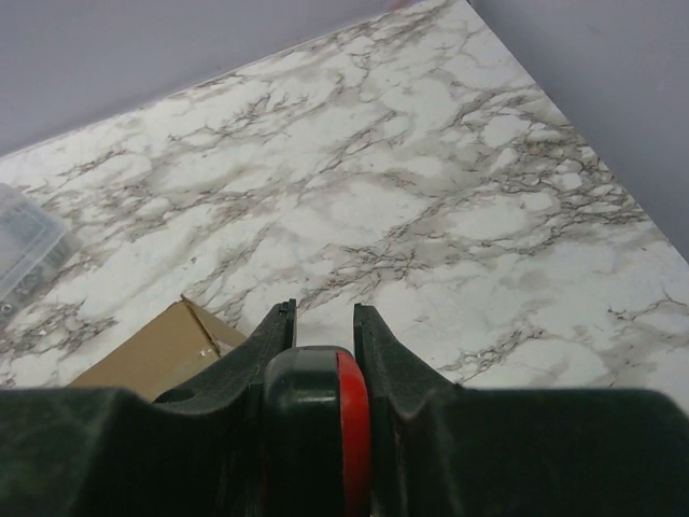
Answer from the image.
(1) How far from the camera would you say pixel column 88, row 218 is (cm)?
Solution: 53.0 cm.
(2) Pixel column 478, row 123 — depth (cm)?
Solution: 49.9 cm.
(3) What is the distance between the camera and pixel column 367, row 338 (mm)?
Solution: 107 mm.
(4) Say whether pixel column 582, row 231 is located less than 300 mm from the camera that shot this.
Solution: No.
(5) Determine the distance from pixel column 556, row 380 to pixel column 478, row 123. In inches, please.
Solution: 11.9 in.
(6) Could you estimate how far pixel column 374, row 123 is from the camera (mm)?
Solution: 525 mm.
